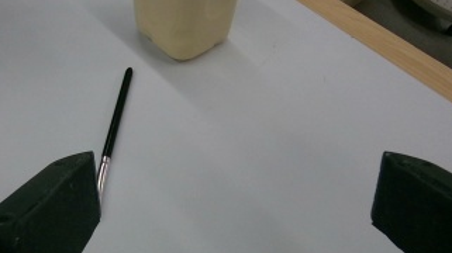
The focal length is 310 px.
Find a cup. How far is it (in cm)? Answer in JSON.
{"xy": [186, 11], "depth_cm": 26.2}
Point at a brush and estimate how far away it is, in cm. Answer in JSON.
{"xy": [116, 120], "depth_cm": 26.2}
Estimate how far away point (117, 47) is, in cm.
31.6
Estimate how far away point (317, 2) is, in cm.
44.3
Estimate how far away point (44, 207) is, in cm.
6.6
